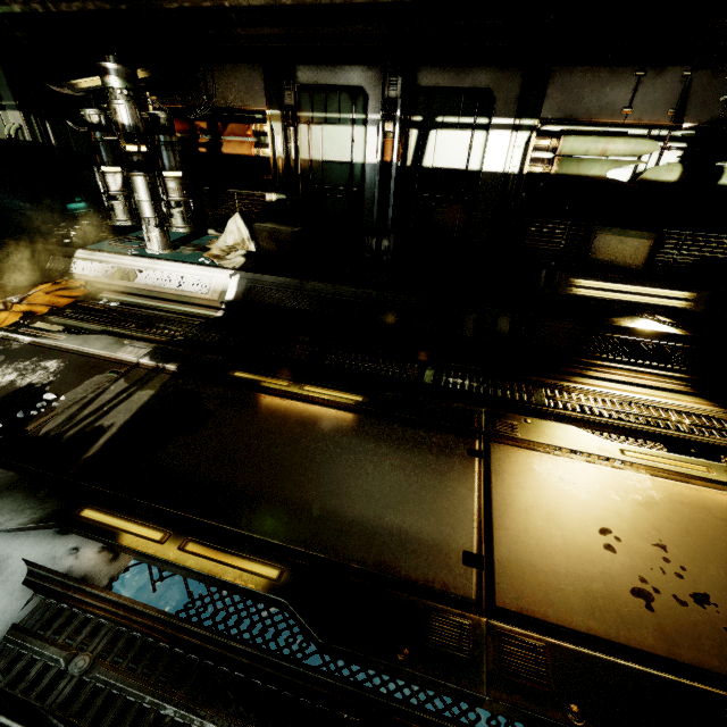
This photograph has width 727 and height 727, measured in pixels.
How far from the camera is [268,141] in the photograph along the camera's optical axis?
6.01m

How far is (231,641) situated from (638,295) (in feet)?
18.1

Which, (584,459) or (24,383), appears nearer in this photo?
(584,459)

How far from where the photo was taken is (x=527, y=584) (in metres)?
2.09

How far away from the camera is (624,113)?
4.68m

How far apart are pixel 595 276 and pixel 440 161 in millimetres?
2798

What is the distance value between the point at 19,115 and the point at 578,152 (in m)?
9.95

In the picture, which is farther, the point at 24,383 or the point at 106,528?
the point at 24,383

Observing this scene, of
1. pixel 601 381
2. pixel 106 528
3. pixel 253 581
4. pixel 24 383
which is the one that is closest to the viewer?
pixel 253 581

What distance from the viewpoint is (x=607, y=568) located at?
7.20 feet

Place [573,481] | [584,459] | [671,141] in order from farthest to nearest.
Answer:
1. [671,141]
2. [584,459]
3. [573,481]

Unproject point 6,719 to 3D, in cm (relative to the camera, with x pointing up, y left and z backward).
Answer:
(-147, 147, -150)

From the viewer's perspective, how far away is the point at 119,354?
3.94m

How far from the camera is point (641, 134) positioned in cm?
491

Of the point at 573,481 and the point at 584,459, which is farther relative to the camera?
the point at 584,459

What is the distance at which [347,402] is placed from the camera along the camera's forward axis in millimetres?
3400

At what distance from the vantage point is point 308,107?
18.5 ft

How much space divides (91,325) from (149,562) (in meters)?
3.61

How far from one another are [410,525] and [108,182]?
6.41 meters

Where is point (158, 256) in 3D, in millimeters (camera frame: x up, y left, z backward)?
(1696, 3239, -5742)

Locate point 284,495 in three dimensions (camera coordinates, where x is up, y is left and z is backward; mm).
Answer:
(-923, 551, -2535)

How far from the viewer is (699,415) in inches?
139

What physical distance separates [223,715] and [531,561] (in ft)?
5.81
